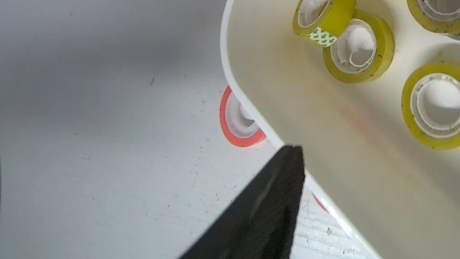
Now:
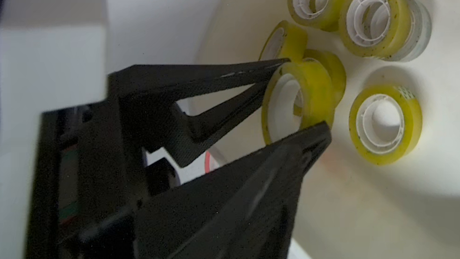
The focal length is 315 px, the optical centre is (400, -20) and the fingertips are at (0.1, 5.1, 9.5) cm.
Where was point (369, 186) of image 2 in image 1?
[414, 168]
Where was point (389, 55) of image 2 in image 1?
[458, 34]
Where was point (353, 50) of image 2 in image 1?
[423, 22]
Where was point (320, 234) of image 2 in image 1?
[364, 206]
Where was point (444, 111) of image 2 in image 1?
out of view
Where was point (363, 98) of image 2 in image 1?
[421, 74]
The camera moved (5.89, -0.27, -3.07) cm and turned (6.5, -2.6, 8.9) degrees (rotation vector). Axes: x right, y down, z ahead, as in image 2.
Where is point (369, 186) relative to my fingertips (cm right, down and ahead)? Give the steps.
Match in image 1: (414, 168)
Lens distortion: small
Without the rotation = (414, 168) rotated by (-6.5, 2.6, -8.9) degrees = (464, 215)
Parallax in x = 464 - 369 = 95 px
Pixels from centre = 464 - 400 = 64 px
Depth = (focal length * move right - pixels from centre * move ahead) / parallax = (315 * 5.89 - 64 * (-3.07)) / 95 = (1855.35 - (-196.48)) / 95 = 2051.83 / 95 = 21.6 cm
Right of the camera: about -2.2 cm
Down from the camera: about 13.2 cm
Offset = (right, down, depth) - fingertips = (-2.2, 13.2, 21.6) - (0.1, 5.1, 9.5) = (-2.3, 8.1, 12.1) cm
Between the fingers? no
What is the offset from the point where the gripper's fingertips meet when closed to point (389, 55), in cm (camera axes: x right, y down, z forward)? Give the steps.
Match in image 1: (458, 34)
Lens distortion: small
Without the rotation = (458, 34) rotated by (-6.5, 2.6, -8.9) degrees = (485, 61)
Parallax in x = 485 - 389 = 96 px
Pixels from centre = 485 - 400 = 85 px
Depth = (focal length * move right - pixels from centre * move ahead) / parallax = (315 * 5.89 - 85 * (-3.07)) / 96 = (1855.35 - (-260.95)) / 96 = 2116.3 / 96 = 22.0 cm
Right of the camera: about -0.8 cm
Down from the camera: about 4.9 cm
Offset = (right, down, depth) - fingertips = (-0.8, 4.9, 22.0) - (0.1, 5.1, 9.5) = (-0.9, -0.2, 12.5) cm
Between the fingers? no
